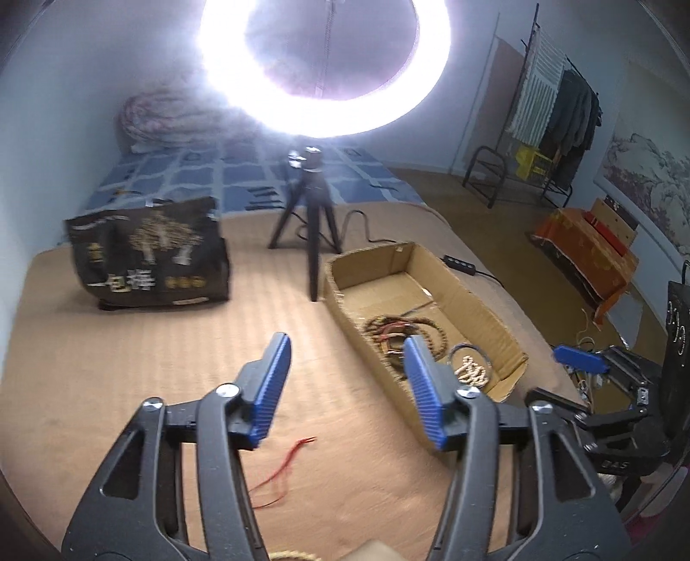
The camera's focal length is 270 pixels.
Need the closer of the green pendant at column 280, row 468 and the black tripod at column 315, row 225 to the camera. Use a full sentence.
Answer:
Looking at the green pendant at column 280, row 468 and the black tripod at column 315, row 225, what sits nearer the lens is the green pendant.
What's the range from the camera to the open cardboard box at column 475, row 302? Use a full sentence.
Answer:
From the lens, the open cardboard box at column 475, row 302 is about 343 millimeters away.
the depth at the point at column 353, row 373? Use a full sentence.
Answer:
In this image, the depth of the point at column 353, row 373 is roughly 299 millimeters.
Could you estimate how far the dark printed bag at column 151, row 255 is from the camera? Use a full sentence.
Answer:
The camera depth at the dark printed bag at column 151, row 255 is 266 millimeters.
Say the depth of the point at column 559, row 390. Use a full sentence.
Answer:
The point at column 559, row 390 sits 306 millimeters from the camera.
What's the length of the vector from the point at column 332, row 350 to the open cardboard box at column 475, row 302? Use a full sentence.
Answer:
Measured in 3D, the distance from the point at column 332, row 350 to the open cardboard box at column 475, row 302 is 207 millimeters.
